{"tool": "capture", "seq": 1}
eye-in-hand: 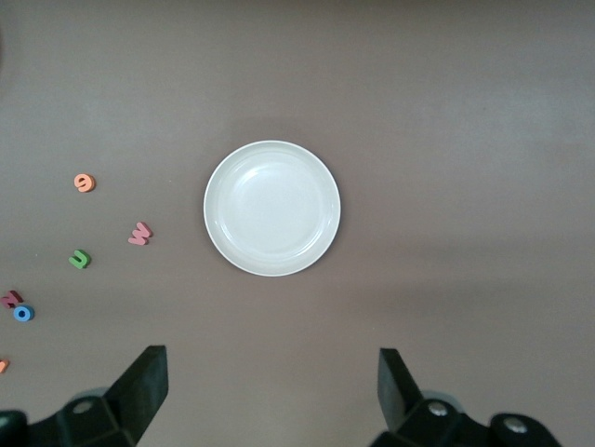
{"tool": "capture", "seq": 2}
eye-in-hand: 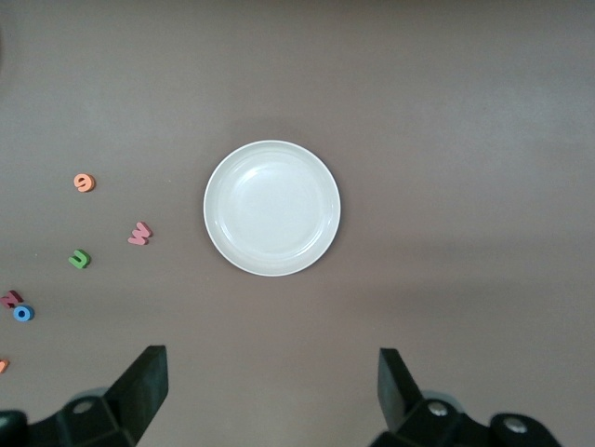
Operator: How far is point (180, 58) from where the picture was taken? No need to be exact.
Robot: 51 cm
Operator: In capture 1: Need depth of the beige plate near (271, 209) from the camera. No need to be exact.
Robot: 54 cm
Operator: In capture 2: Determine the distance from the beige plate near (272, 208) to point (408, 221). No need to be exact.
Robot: 21 cm
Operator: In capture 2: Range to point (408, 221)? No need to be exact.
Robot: 55 cm
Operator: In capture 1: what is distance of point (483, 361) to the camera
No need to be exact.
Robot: 58 cm
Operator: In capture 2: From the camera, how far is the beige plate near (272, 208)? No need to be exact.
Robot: 54 cm
